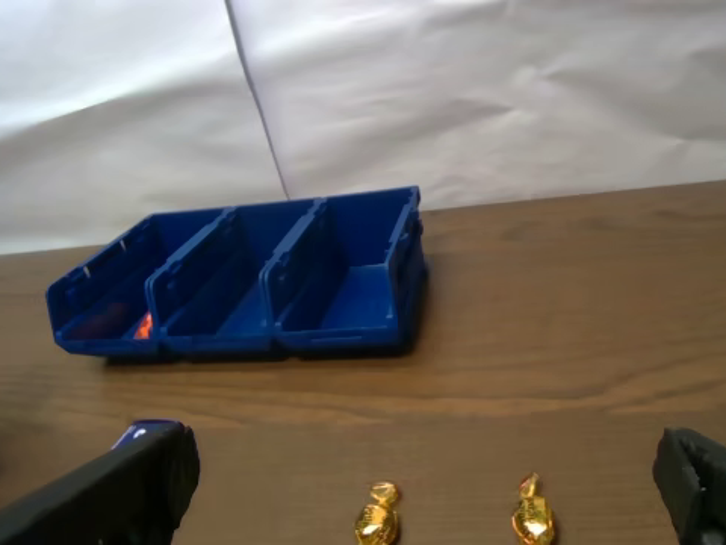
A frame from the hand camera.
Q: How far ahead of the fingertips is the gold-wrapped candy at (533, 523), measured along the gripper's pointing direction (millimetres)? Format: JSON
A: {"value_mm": 82}
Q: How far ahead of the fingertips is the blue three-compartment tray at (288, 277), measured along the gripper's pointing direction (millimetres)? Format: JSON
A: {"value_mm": 269}
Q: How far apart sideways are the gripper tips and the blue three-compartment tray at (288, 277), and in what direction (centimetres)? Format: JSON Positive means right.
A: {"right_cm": -11.9}
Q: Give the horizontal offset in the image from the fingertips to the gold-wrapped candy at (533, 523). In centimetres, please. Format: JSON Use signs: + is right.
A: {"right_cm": 4.8}
